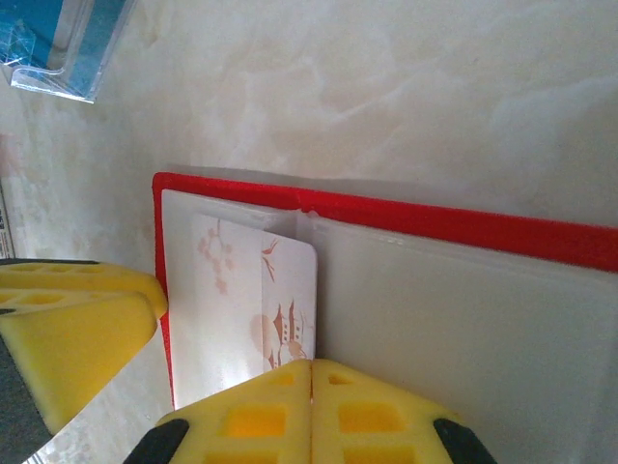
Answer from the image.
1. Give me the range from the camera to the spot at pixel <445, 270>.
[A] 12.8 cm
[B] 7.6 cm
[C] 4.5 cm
B
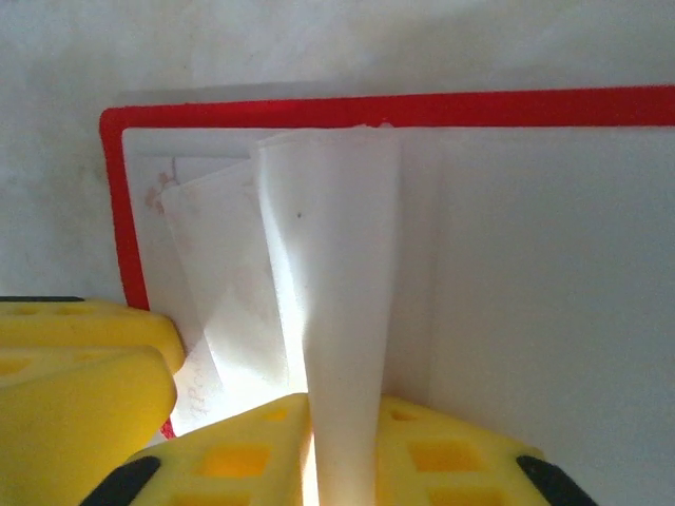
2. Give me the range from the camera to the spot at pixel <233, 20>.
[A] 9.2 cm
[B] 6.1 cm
A
